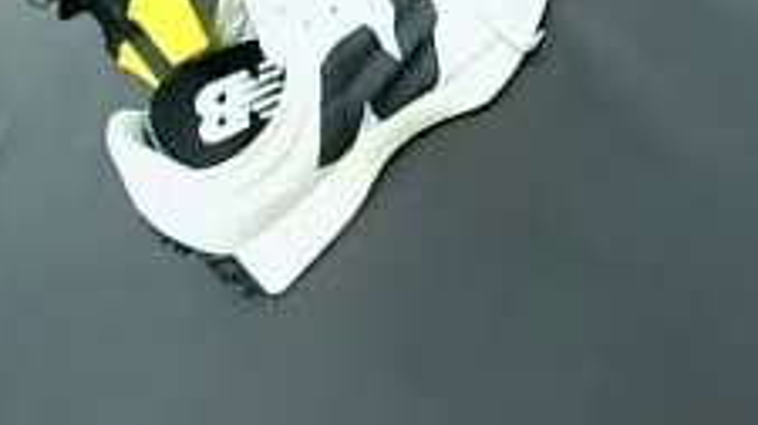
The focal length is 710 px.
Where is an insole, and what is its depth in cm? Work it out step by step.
Location: (224, 96)
Edge pixels: (166, 153), (262, 58)
Size in the image = sqrt((262 - 166)^2 + (153 - 58)^2) = 135 px
True size ≈ 6.3 cm
Distance = focal length * true size / size in the image = 710 * 6.3 / 135 = 33.1 cm
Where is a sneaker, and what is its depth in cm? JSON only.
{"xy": [372, 28], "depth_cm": 34.2}
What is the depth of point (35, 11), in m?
0.639
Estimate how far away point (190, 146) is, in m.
0.318
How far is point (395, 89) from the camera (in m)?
0.360
